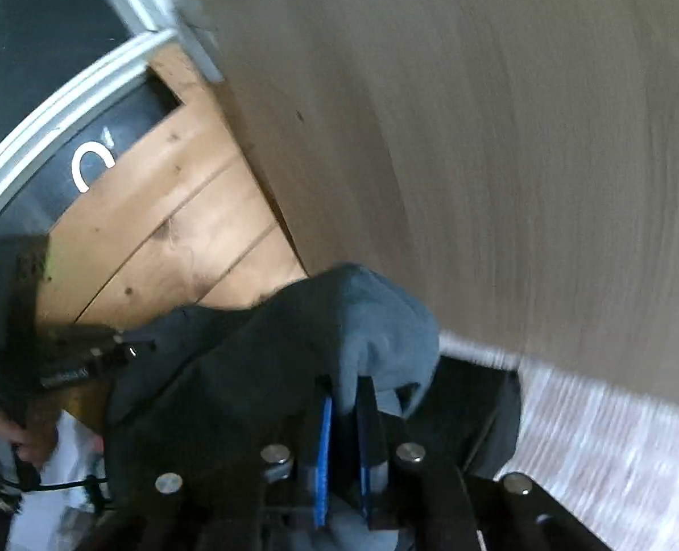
The camera is separated from the knotty pine floor seen at (172, 211) by 35 cm.
Measured from the camera, point (490, 510) is 6 cm away.
Point (241, 388) sits 17 cm from the camera.
From where the picture was taken, point (282, 280) is about 44 cm away.
The straight-line distance between the knotty pine floor seen at (172, 211) and point (148, 541) is 36 cm.
Point (241, 388) lies at a distance from point (282, 280) of about 28 cm.
In the depth comparison of point (288, 458) and point (148, 541), the closer one is point (148, 541).
